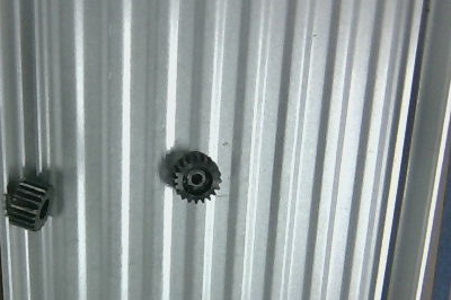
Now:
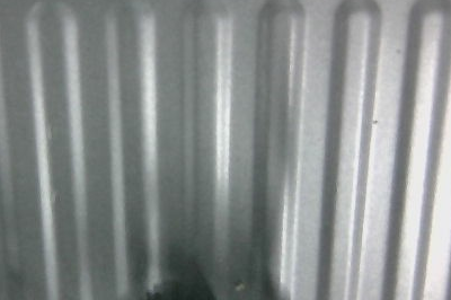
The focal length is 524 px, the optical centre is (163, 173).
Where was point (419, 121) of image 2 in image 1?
[342, 36]
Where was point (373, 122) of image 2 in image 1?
[313, 35]
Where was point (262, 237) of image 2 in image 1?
[241, 110]
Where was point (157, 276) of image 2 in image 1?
[173, 135]
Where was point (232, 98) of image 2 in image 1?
[226, 15]
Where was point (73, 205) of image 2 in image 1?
[122, 83]
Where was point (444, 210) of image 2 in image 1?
[356, 96]
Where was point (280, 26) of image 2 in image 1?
out of view
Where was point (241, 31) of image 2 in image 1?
out of view
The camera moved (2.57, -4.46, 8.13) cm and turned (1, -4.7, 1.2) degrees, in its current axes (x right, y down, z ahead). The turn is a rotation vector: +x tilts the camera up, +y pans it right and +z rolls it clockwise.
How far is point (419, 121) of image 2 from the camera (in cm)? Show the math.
In image 1: (342, 36)
Lens distortion: small
Without the rotation = (342, 36) rotated by (-1, 4.7, -1.2) degrees = (388, 37)
Shift in y = 37 - 121 = -84 px
Pixels from centre = 37 - 173 = -136 px
Depth = (focal length * move down - pixels from centre * move ahead) / shift = (524 * (-4.46) - (-136) * 8.13) / (-84) = (-2337.04 - (-1105.68)) / (-84) = -1231.36 / (-84) = 14.7 cm
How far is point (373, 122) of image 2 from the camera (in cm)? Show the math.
In image 1: (313, 35)
Lens distortion: small
Without the rotation = (313, 35) rotated by (-1, 4.7, -1.2) degrees = (357, 37)
Shift in y = 37 - 122 = -85 px
Pixels from centre = 37 - 173 = -136 px
Depth = (focal length * move down - pixels from centre * move ahead) / shift = (524 * (-4.46) - (-136) * 8.13) / (-85) = (-2337.04 - (-1105.68)) / (-85) = -1231.36 / (-85) = 14.5 cm
